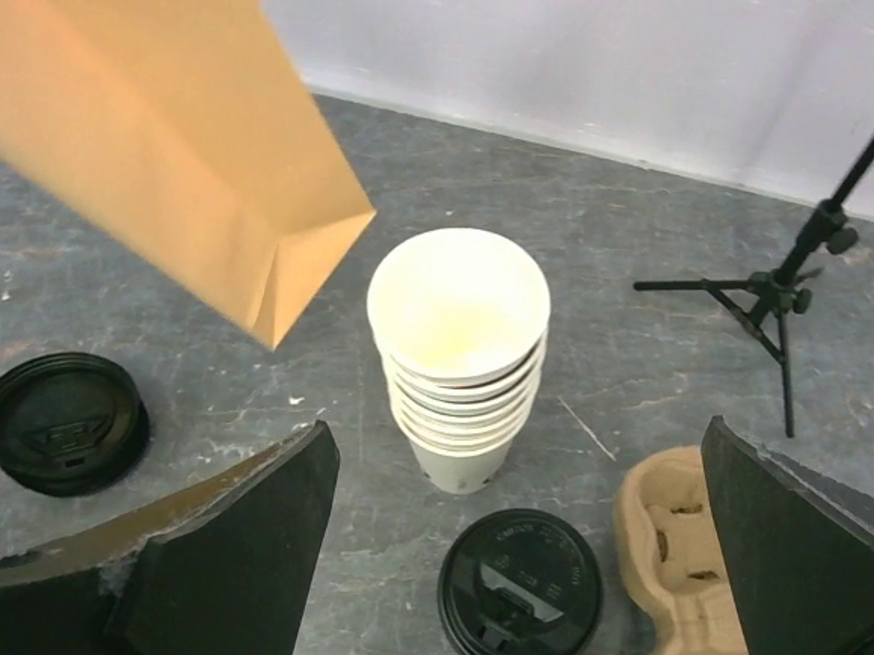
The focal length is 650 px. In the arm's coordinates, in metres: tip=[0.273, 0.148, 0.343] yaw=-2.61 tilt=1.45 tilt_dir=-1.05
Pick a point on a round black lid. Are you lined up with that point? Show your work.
Round black lid: pixel (64, 423)
Spot straight below the gripper: (492, 620)
Gap right in the picture ≈ -0.294 m
Gap up in the picture ≈ 0.136 m
Picture right, in the arm's axes = (cos(yaw), sin(yaw)) = (cos(-2.61), sin(-2.61)) = (-0.862, -0.507)
Picture up, in the arm's axes = (-sin(yaw), cos(yaw)) = (0.507, -0.862)
Move = gap right × picture right + gap up × picture up = -0.294 × (-0.862, -0.507) + 0.136 × (0.507, -0.862) = (0.322, 0.032) m
New position = tip + move = (0.273, 0.148) + (0.322, 0.032) = (0.595, 0.180) m
Length of the move = √(0.322² + 0.032²) = 0.324 m
Lined up (within 0.02 m)? 0.324 ≥ 0.02, so no
